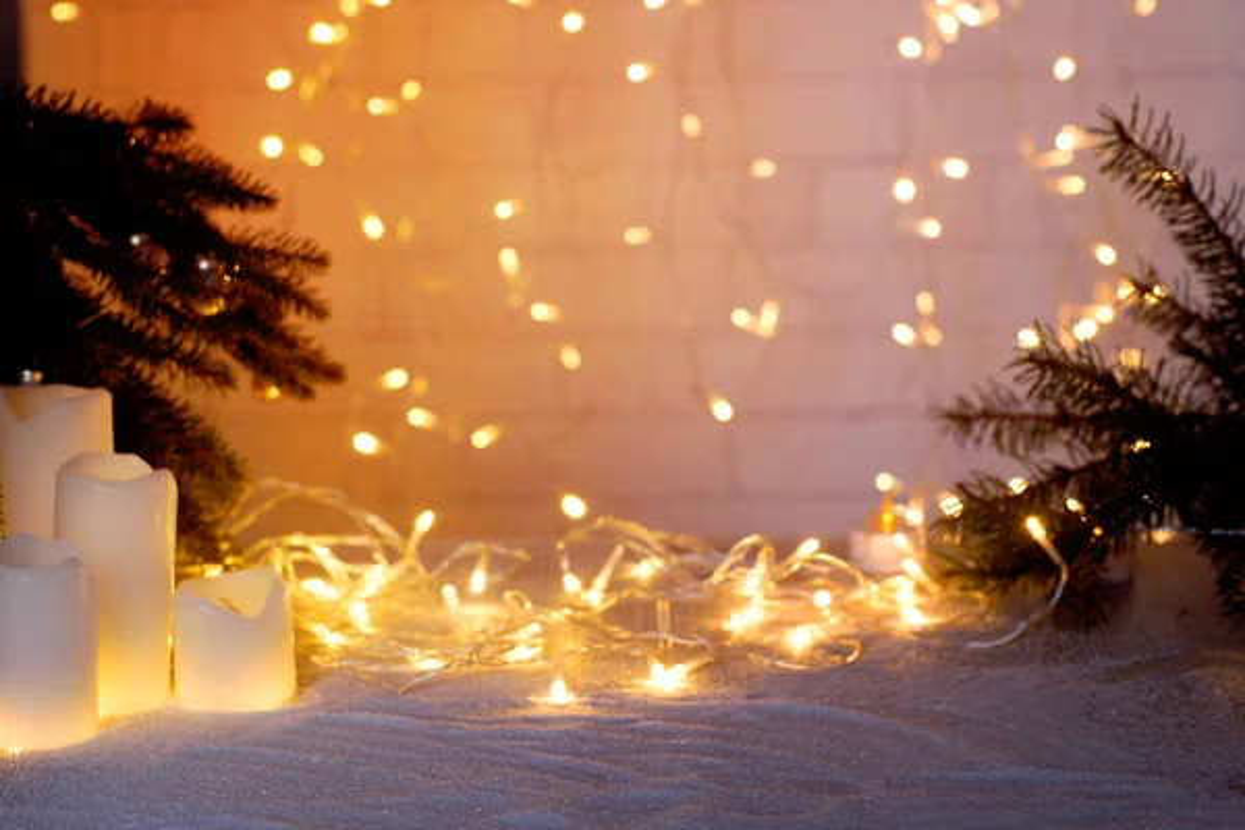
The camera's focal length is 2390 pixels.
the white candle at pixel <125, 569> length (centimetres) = 11.0
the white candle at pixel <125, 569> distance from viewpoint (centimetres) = 101.0
